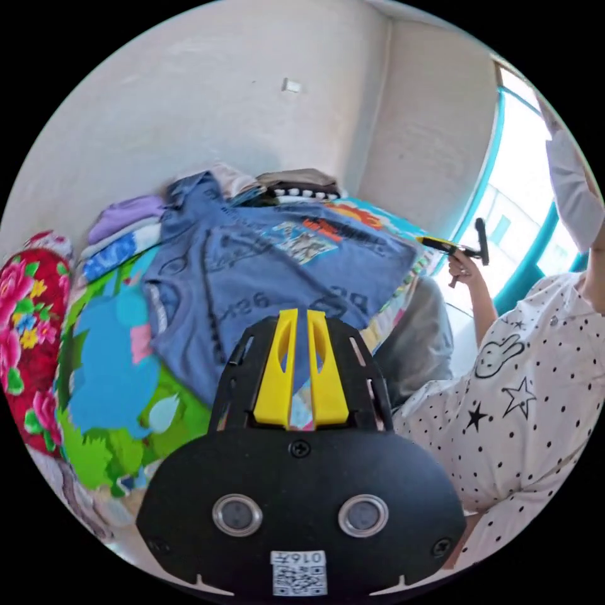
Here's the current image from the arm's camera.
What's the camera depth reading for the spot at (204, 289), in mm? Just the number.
379
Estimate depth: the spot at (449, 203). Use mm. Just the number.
1182
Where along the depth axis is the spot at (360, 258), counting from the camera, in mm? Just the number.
507
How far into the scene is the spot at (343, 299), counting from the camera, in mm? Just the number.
390
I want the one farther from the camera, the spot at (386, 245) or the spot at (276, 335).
spot at (386, 245)
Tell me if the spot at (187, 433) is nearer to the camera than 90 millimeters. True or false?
false
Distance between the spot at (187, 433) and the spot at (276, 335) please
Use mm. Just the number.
259
